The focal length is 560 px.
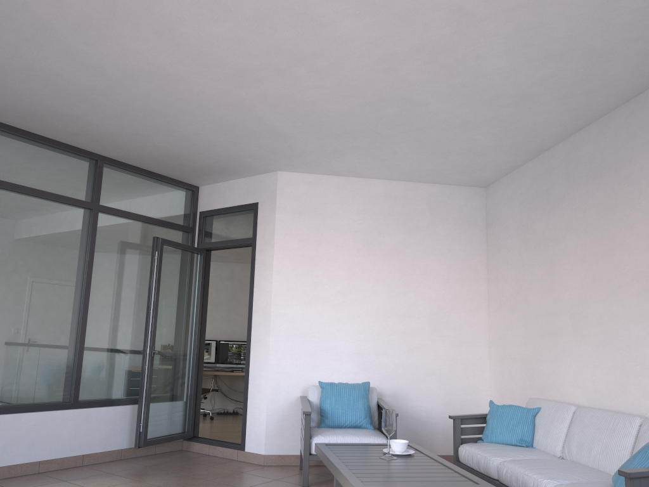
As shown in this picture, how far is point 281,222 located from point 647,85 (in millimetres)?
3380

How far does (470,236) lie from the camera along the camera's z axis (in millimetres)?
6064

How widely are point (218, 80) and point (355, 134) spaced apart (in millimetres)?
1345

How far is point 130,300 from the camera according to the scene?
5.67m

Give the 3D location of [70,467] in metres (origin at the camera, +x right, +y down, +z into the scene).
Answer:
(-2.24, 1.98, 4.96)

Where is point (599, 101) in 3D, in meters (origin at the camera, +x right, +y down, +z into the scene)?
(1.96, -1.01, 3.99)

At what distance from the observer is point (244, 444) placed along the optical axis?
18.0ft

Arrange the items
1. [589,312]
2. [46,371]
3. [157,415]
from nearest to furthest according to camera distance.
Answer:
[589,312]
[46,371]
[157,415]

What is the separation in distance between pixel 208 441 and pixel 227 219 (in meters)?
2.35

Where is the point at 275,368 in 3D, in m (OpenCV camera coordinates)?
(-0.48, 1.22, 5.48)

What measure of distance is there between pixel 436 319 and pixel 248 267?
5297 mm

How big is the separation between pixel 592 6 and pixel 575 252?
2144mm

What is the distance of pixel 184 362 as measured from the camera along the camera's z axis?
5.91 m

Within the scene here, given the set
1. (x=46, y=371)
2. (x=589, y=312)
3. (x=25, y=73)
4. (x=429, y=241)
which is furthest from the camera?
(x=429, y=241)

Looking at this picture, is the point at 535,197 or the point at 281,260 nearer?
the point at 535,197

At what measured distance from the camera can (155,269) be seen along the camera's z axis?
557 centimetres

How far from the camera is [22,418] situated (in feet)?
15.3

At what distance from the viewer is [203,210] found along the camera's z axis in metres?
6.41

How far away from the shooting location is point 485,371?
19.1 feet

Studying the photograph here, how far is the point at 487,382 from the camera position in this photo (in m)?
5.81

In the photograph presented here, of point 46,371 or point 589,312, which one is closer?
point 589,312

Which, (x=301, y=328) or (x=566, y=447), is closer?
(x=566, y=447)

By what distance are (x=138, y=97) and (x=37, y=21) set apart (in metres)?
1.02
